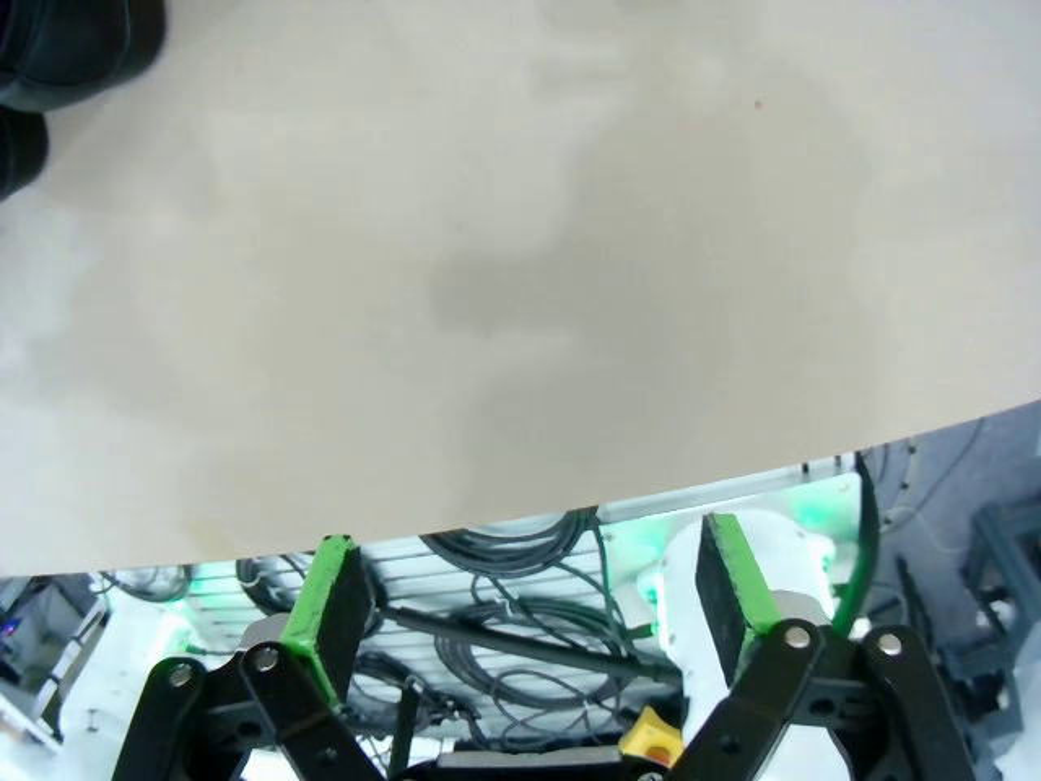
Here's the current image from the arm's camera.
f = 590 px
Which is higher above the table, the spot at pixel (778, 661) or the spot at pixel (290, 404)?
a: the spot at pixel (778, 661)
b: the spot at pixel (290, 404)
a
